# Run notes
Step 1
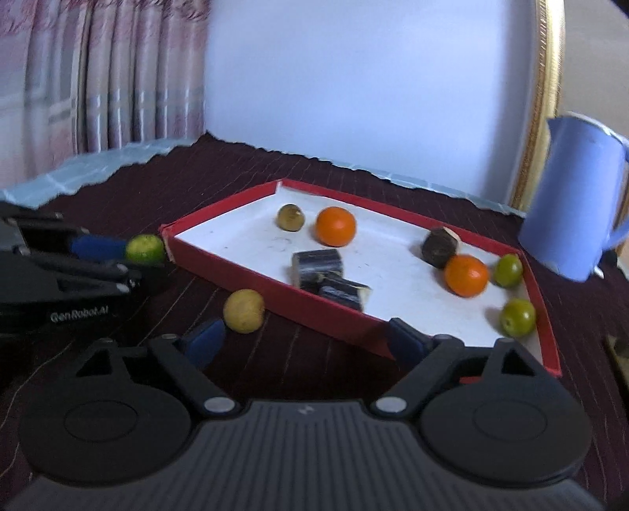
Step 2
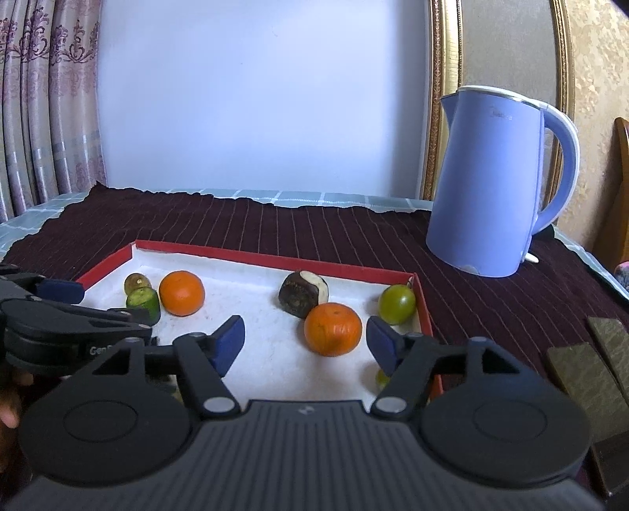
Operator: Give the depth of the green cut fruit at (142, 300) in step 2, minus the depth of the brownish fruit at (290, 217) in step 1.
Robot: -8.7 cm
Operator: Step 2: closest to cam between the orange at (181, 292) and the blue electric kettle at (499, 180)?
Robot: the orange
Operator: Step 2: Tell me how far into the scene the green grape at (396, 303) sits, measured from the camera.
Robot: 23.2 cm
